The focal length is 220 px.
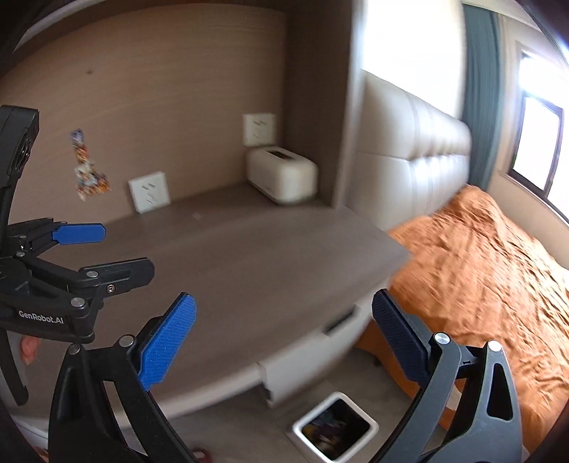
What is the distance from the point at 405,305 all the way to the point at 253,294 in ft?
1.841

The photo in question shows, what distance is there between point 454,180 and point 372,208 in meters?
0.981

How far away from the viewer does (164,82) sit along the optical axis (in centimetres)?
33.1

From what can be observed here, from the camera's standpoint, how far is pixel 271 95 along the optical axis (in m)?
0.486

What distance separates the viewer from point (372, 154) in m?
0.593

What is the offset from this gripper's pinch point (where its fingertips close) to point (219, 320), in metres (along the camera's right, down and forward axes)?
(-0.083, 0.073, 0.125)

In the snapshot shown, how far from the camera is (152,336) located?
0.222 feet

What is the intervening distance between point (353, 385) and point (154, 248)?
39.17 inches

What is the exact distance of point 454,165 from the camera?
105.8 centimetres

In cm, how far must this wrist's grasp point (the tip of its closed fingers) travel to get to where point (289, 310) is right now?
15.7

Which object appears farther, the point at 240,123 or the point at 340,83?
the point at 240,123

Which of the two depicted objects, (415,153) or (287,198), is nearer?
(287,198)

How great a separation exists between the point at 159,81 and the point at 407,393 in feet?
4.292

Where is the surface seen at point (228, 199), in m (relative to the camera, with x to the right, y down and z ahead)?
(-0.131, -0.080, 0.504)

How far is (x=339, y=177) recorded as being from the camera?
1.468 ft

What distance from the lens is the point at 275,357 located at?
0.226m

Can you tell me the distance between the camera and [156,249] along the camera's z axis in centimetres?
35.2

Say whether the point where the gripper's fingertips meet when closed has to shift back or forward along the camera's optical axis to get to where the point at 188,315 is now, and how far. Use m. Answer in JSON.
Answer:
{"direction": "back", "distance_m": 0.030}

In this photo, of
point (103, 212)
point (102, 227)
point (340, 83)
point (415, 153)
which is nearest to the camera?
point (102, 227)

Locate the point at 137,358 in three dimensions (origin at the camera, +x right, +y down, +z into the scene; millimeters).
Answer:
(-54, 46, 57)

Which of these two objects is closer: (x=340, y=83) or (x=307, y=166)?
(x=340, y=83)

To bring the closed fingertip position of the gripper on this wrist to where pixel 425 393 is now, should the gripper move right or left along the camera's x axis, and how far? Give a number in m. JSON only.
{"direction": "right", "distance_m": 0.041}

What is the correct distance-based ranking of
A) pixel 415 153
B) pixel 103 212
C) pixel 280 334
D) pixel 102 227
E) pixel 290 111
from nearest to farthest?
1. pixel 102 227
2. pixel 280 334
3. pixel 103 212
4. pixel 290 111
5. pixel 415 153

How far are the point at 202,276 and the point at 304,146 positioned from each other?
378 millimetres

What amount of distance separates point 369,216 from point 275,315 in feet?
1.751

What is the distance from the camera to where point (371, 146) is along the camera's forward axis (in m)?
0.583

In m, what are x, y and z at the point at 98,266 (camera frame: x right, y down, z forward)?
(-0.103, 0.018, 0.087)
